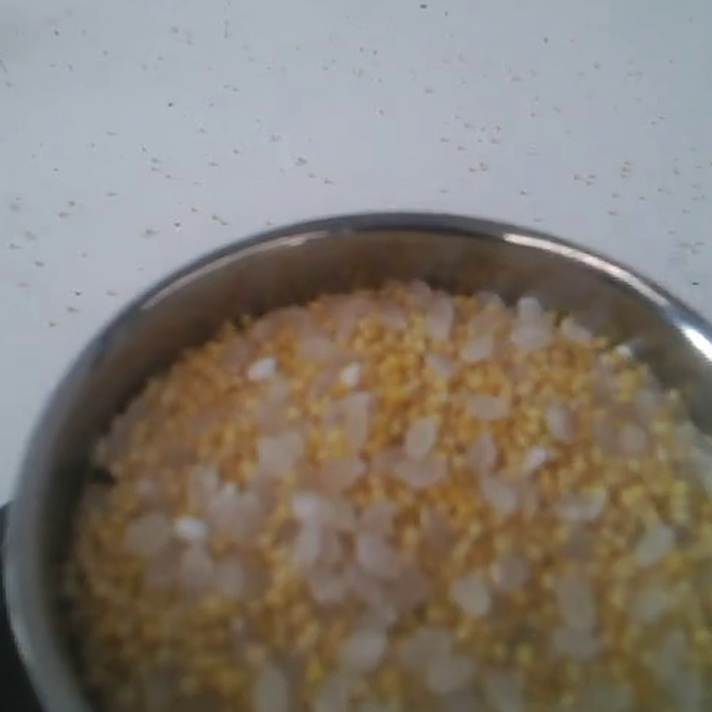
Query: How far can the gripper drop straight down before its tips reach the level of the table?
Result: around 2.5 cm
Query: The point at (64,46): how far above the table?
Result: around 0.0 cm
